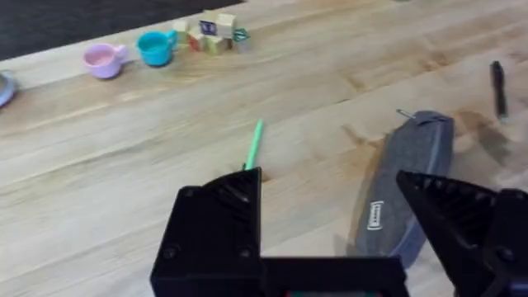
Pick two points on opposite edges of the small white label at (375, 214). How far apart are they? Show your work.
Real size ≈ 3.6 cm
Edge pixels: (374, 230), (376, 201)
Size in the image = sqrt((376 - 374)^2 + (230 - 201)^2) = 29 px
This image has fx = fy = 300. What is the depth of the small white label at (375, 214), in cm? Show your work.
Distance from the camera = focal length * real size / size in the image = 300 * 3.6 / 29 = 37.2 cm
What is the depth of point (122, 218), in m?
0.418
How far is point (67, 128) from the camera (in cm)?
48.8
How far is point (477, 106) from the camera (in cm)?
52.6
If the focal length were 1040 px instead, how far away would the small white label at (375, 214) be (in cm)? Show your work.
Distance from the camera = focal length * real size / size in the image = 1040 * 3.6 / 29 = 129.1 cm
